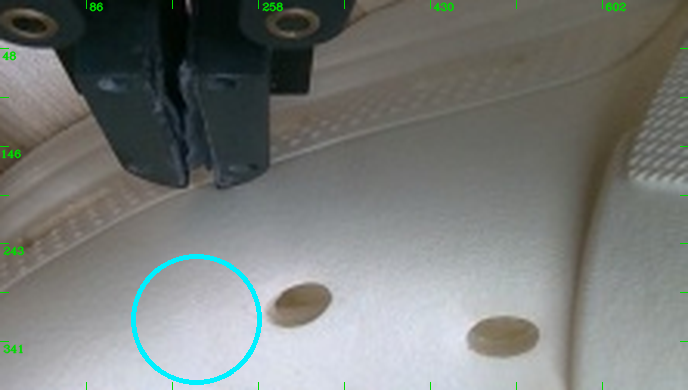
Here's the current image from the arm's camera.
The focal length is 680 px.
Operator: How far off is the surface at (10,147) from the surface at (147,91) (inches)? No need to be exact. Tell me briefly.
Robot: Looks like 3 in.
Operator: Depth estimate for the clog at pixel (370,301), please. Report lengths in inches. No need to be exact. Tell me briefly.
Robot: Approximately 4 in.
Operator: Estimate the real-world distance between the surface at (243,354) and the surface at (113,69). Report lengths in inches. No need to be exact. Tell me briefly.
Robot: Close to 2 in.
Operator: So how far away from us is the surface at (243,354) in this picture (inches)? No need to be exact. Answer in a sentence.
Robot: I'd estimate 4 in.
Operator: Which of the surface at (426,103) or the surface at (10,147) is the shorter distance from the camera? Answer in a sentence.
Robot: The surface at (426,103) is nearer the lens.
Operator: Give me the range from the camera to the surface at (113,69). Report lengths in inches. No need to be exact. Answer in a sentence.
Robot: The surface at (113,69) sits about 3 in away.
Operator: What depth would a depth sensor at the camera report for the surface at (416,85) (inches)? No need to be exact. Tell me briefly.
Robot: Roughly 4 in from the viewpoint.
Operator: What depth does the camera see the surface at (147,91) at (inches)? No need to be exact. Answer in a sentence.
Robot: I'd estimate 3 in.
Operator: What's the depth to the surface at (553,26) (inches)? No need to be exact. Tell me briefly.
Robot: Around 4 in.
